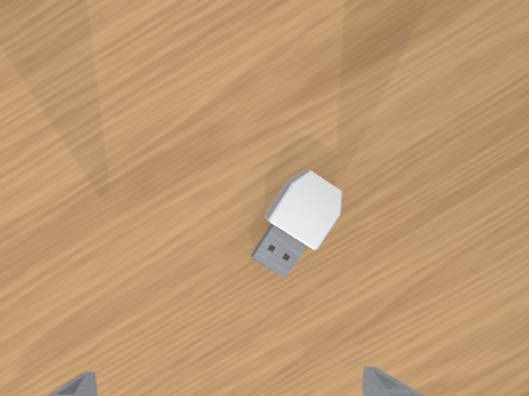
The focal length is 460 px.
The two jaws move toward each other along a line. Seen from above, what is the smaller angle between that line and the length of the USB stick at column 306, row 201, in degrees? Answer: 57
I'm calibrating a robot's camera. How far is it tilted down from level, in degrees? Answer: 80
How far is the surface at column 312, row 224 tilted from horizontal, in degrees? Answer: 0
